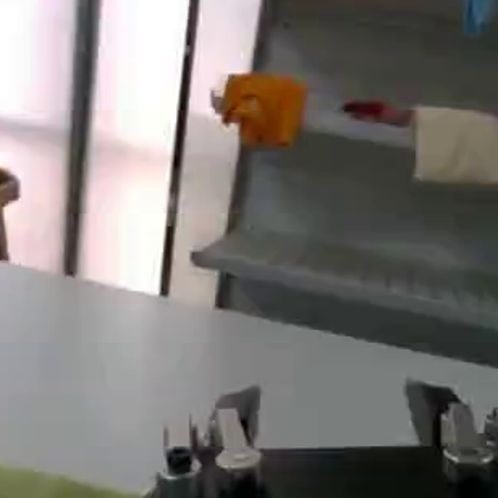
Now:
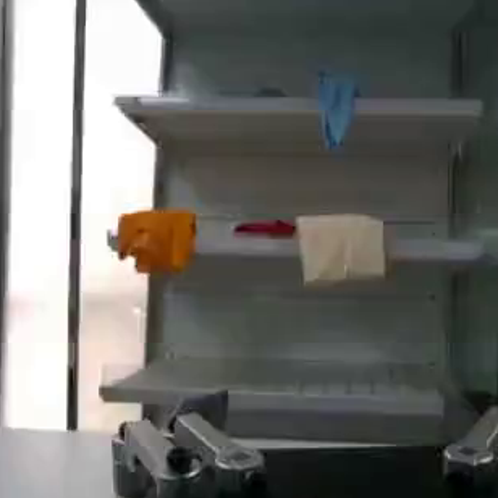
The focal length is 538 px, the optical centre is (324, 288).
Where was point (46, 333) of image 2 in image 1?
[126, 184]
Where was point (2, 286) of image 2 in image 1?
[86, 127]
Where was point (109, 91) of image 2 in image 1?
out of view
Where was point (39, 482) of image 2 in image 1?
[188, 359]
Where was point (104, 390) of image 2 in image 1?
[194, 255]
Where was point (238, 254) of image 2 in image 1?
[346, 137]
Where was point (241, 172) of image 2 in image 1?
[352, 42]
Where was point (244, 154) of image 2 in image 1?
[358, 21]
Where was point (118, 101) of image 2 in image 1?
out of view
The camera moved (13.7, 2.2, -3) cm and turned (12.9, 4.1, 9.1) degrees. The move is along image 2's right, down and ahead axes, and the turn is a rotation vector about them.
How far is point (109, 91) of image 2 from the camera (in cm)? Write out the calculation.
Same point in image 1: out of view, so can't triangulate
Estimated depth ≈ 187.1 cm
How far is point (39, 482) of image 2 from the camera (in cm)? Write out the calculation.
Same point in image 1: (188, 359)
Lens distortion: small
Corrected for the turn = (188, 359) rotated by (-12.9, -4.1, -9.1) degrees = (160, 517)
Disparity in x = 160 - 39 = 121 px
Pixels from centre = 160 - 324 = -164 px
Depth = (focal length × move right - pixels from centre × move ahead) / disparity = (538 × 13.7 - (-164) × (-3)) / 121 = (7370.6 - 492) / 121 = 6878.6 / 121 = 56.8 cm
